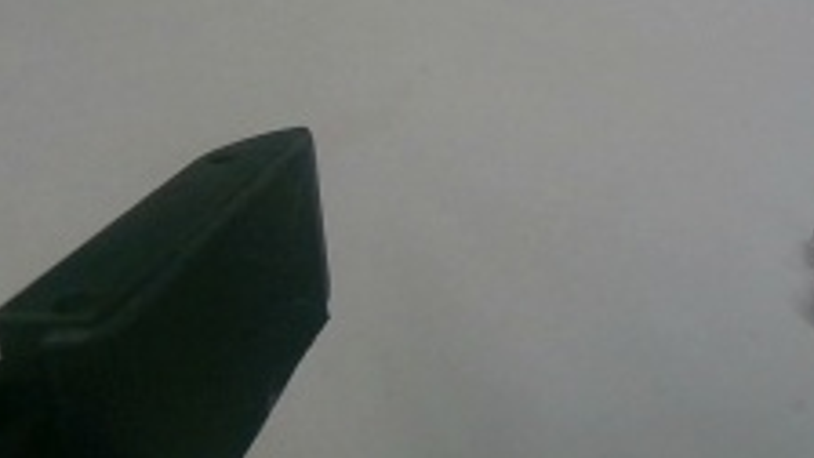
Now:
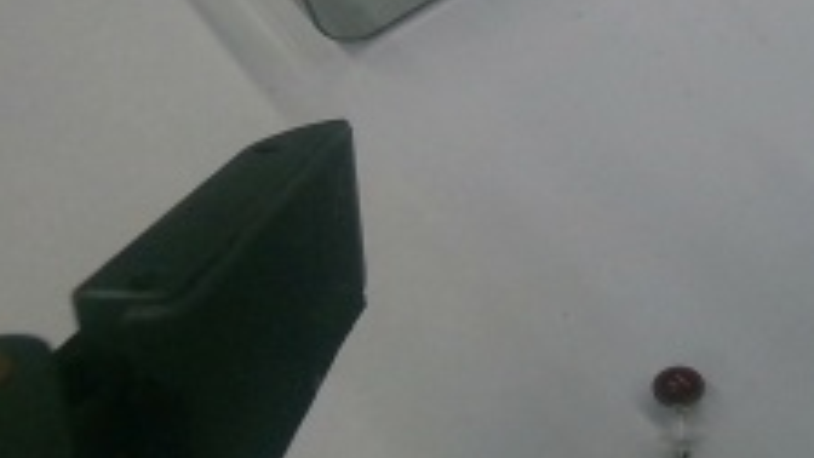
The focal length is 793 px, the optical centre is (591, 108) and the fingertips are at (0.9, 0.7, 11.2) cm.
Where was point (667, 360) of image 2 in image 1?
out of view
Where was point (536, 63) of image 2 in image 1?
out of view
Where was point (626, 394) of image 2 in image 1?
[810, 180]
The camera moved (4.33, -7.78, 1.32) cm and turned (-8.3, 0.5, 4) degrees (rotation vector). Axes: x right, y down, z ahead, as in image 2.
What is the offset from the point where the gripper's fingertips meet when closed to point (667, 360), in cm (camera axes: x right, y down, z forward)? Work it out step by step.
Same point in image 1: out of view, so can't triangulate
Estimated depth ≈ 18.2 cm
Right of the camera = (x - centre x) × depth / focal length = (667 - 591) × 18.2 / 793 = 1.7 cm
Down from the camera = (y - centre y) × depth / focal length = (360 - 108) × 18.2 / 793 = 5.8 cm
Offset = (right, down, depth) - fingertips = (1.7, 5.8, 18.2) - (0.9, 0.7, 11.2) = (0.8, 5.1, 7.0) cm
Between the fingers? no
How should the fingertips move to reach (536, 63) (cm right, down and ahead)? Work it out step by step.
Same point in image 1: out of view, so can't triangulate
Estimated depth ≈ 23.5 cm
Right of the camera = (x - centre x) × depth / focal length = (536 - 591) × 23.5 / 793 = -1.6 cm
Down from the camera = (y - centre y) × depth / focal length = (63 - 108) × 23.5 / 793 = -1.3 cm
Offset = (right, down, depth) - fingertips = (-1.6, -1.3, 23.5) - (0.9, 0.7, 11.2) = (-2.5, -2.0, 12.3) cm
Between the fingers? no
